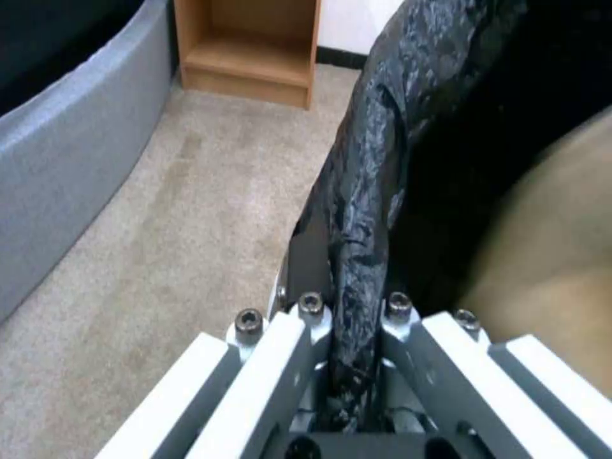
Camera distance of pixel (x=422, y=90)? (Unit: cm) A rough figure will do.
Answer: Estimated at 12 cm.
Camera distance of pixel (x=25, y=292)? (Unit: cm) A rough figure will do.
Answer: Estimated at 48 cm.
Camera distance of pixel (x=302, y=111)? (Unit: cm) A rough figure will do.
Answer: Estimated at 95 cm.
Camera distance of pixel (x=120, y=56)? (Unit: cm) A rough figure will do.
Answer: Estimated at 62 cm.
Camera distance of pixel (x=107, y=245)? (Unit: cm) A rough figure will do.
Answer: Estimated at 57 cm.
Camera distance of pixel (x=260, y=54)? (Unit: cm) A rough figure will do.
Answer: Estimated at 100 cm.
